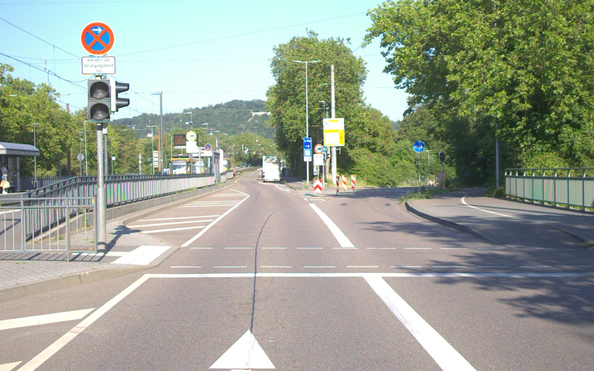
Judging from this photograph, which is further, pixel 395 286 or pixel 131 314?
pixel 395 286

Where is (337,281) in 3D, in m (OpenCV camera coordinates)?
(0.56, 1.33, 14.87)

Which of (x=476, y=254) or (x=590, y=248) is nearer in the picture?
(x=476, y=254)

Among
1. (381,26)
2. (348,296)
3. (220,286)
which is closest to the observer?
(348,296)

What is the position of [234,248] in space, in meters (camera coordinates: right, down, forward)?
(-1.23, 1.22, 20.88)

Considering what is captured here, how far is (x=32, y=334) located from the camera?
9.93 m

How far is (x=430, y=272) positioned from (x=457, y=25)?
32.3m

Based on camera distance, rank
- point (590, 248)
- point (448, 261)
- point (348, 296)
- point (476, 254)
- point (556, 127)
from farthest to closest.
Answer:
point (556, 127), point (590, 248), point (476, 254), point (448, 261), point (348, 296)

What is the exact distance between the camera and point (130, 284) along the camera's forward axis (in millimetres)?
14621

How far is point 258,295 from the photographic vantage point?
13168 mm

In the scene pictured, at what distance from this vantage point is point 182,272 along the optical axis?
634 inches

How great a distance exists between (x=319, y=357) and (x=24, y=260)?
368 inches

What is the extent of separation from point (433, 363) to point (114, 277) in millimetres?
7483

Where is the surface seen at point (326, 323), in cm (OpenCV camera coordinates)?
(30, 139, 1083)

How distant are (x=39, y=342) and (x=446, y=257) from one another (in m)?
10.6

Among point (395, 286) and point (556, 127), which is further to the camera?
point (556, 127)

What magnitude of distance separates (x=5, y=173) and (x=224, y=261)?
1825 inches

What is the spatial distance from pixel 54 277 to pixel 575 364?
7737 mm

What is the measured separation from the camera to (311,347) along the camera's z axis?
30.6ft

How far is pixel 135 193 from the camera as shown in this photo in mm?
35377

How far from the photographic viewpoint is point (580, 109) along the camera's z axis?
45555 mm

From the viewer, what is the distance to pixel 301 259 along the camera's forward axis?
1844cm

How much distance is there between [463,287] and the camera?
14.1 meters
